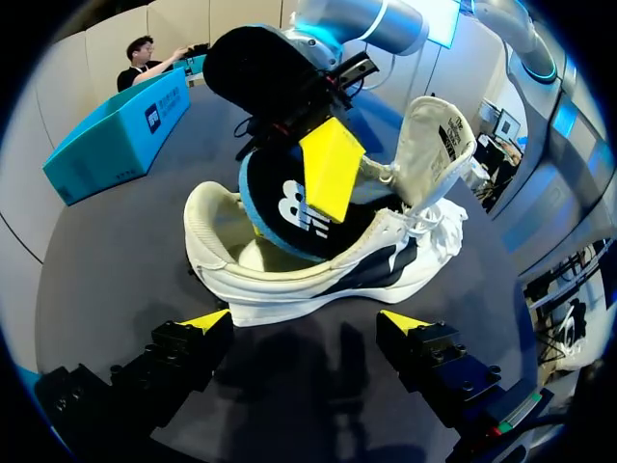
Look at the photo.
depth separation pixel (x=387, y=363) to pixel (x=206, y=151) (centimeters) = 15.3
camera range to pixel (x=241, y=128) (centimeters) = 36.1
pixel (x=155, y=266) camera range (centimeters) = 18.9
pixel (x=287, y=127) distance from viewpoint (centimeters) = 13.6
